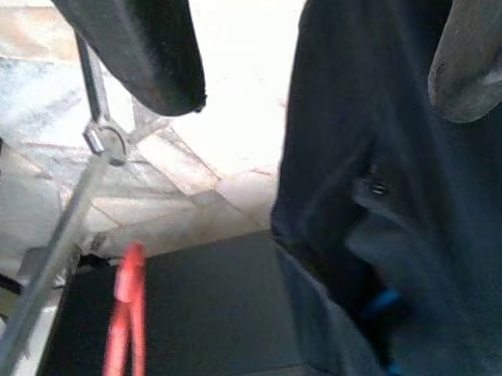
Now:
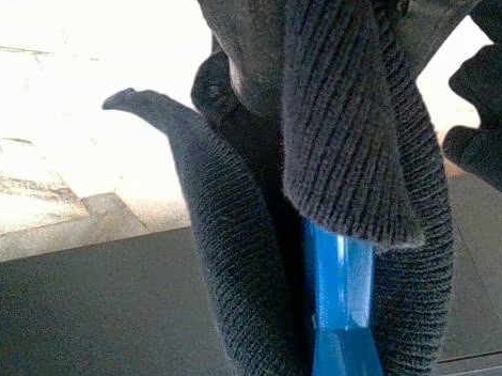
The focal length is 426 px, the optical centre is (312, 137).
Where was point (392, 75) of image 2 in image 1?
on the gripper
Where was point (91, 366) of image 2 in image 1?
[243, 338]
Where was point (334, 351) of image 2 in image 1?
out of view
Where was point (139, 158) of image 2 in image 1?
[232, 165]
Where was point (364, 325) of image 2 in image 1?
out of view
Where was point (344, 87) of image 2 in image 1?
moved
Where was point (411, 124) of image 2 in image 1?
on the gripper
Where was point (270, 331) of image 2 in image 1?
moved
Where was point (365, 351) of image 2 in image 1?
out of view
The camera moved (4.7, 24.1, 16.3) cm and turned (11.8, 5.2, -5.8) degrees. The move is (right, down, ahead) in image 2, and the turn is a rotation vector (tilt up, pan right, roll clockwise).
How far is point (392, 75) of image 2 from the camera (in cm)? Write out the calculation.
Same point in image 1: it moves with the camera, so can't triangulate
Estimated depth ≈ 6.0 cm
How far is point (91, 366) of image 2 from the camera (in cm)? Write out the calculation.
Same point in image 1: (243, 338)
Lens distortion: small
Corrected for the turn = (243, 338) rotated by (-11.8, -5.2, 5.8) degrees = (162, 453)
Disparity in y = 453 - 366 = 87 px
Pixels from centre = 453 - 137 = 316 px
Depth = (focal length * move down - pixels from centre * move ahead) / disparity = (426 * 24.1 - 316 * 16.3) / 87 = (10266.6 - 5150.8) / 87 = 5115.8 / 87 = 58.8 cm
